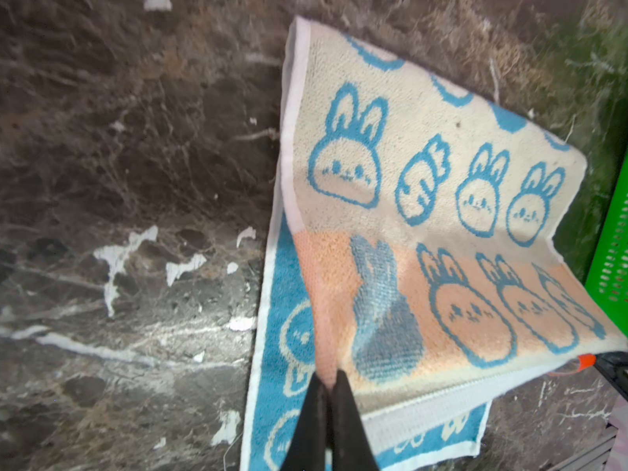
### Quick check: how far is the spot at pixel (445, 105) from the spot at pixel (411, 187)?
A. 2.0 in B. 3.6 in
A

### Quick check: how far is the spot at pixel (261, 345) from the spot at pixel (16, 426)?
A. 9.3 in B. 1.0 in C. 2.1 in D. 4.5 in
D

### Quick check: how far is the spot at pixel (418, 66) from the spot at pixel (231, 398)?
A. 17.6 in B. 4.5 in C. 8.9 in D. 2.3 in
C

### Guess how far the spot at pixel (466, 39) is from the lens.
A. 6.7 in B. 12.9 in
A

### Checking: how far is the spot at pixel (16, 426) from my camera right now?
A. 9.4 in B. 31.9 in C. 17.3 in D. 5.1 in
D

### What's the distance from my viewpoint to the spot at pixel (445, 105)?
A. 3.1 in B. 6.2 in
B

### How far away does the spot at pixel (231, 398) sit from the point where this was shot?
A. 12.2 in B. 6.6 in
B

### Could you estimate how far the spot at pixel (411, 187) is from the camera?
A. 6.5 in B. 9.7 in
A

